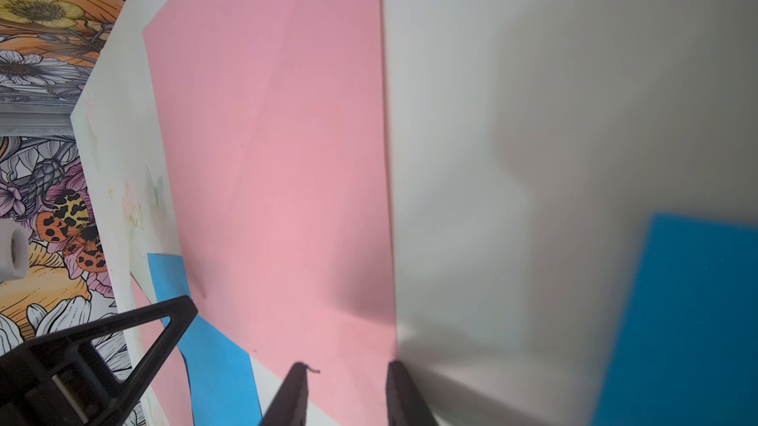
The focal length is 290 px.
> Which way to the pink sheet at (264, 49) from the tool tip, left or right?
Left
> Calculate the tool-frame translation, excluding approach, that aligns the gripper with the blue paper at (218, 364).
Left 9.9 centimeters, then down 10.8 centimeters
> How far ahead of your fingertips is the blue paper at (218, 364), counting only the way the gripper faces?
8.1 centimeters
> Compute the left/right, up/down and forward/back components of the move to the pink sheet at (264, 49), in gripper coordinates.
Left 3.2 centimeters, then up 8.9 centimeters, then forward 5.7 centimeters
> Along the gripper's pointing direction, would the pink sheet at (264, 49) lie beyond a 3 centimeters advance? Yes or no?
Yes
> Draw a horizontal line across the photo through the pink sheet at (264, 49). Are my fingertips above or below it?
Below
